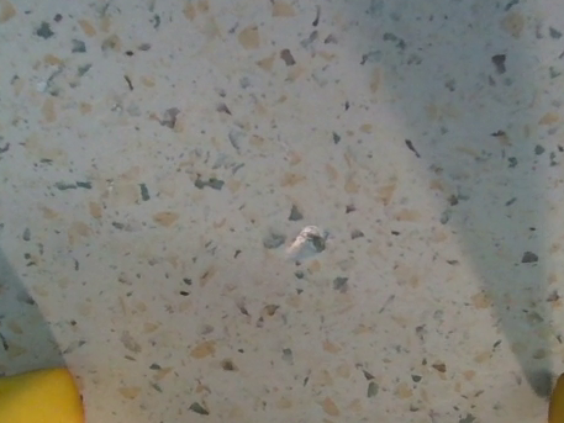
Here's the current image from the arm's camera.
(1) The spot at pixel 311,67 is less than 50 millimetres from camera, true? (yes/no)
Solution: No.
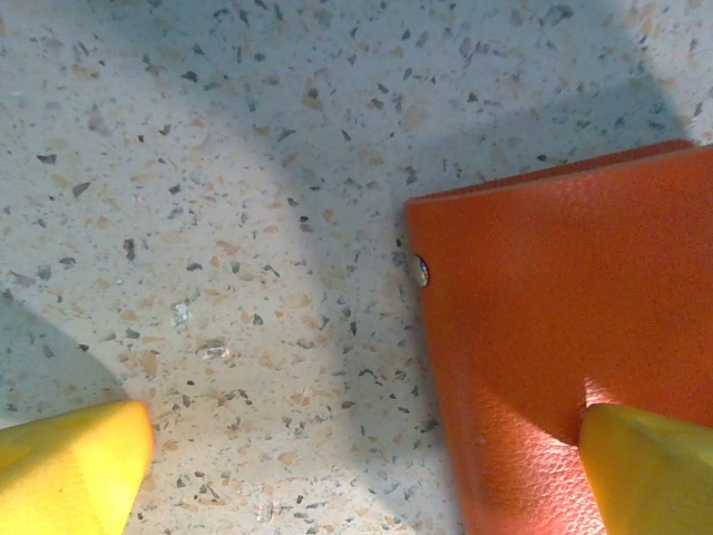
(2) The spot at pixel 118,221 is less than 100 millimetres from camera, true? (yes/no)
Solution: Yes.
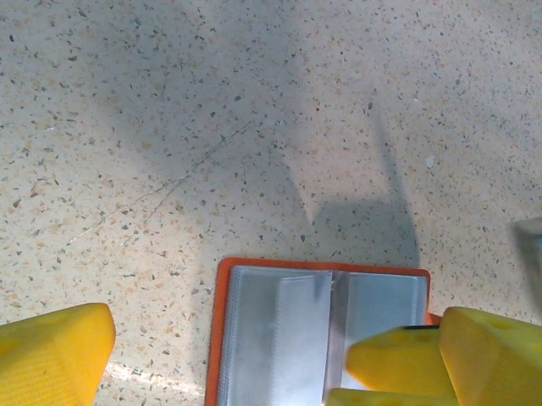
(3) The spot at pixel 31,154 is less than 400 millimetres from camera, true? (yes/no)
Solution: Yes.
